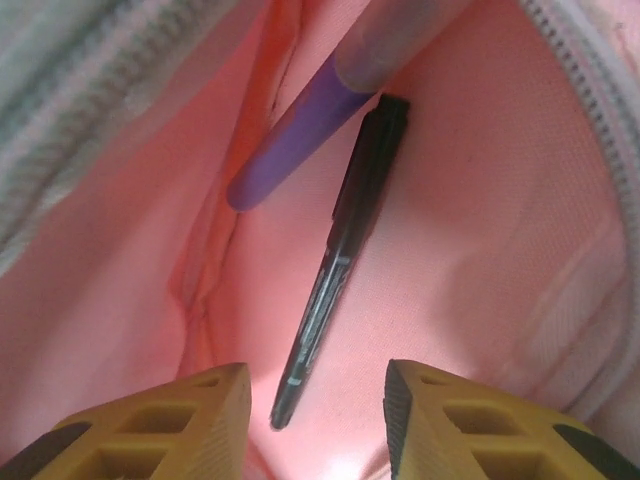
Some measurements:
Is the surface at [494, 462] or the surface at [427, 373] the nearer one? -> the surface at [494, 462]
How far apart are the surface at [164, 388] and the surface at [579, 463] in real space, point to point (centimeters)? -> 7.1 centimetres
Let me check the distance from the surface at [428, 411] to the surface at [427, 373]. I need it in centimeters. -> 1.6 centimetres
